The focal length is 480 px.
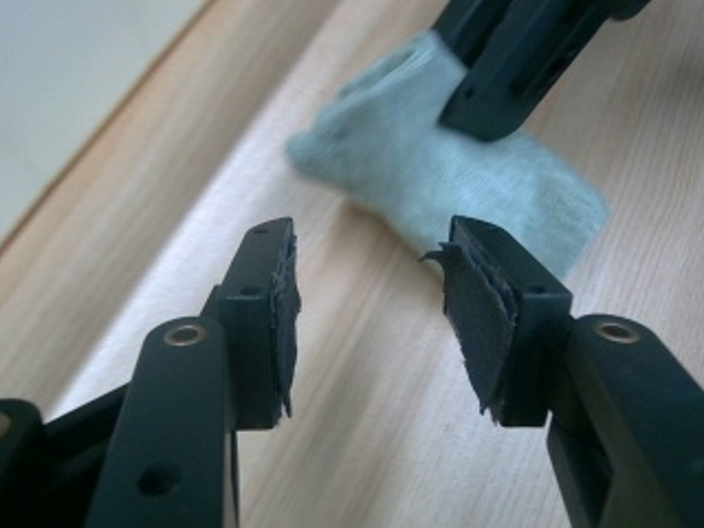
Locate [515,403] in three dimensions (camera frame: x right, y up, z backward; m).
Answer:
(0.024, -0.021, -0.072)

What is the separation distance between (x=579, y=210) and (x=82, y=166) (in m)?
0.154

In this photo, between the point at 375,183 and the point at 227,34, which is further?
the point at 227,34

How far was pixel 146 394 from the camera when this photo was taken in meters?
0.061

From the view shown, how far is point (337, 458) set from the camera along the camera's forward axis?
130 millimetres

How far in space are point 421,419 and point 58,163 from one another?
0.443 feet

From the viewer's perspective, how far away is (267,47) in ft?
0.588

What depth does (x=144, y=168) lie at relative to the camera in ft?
0.515

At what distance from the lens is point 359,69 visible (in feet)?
0.588

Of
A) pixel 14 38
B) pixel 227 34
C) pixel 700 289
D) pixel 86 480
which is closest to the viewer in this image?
pixel 86 480

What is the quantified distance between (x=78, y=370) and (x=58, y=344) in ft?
0.034

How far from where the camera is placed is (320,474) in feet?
0.422

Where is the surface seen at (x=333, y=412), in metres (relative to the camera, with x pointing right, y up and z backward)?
(-0.005, -0.042, -0.135)

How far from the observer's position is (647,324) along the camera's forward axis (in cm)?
15.3

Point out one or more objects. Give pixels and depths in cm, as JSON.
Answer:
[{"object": "sock", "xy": [445, 174], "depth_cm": 13.2}]

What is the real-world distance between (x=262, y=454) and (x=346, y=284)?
5.4 cm

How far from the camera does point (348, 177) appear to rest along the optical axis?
13.5 cm

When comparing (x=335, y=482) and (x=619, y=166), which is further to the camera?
(x=619, y=166)
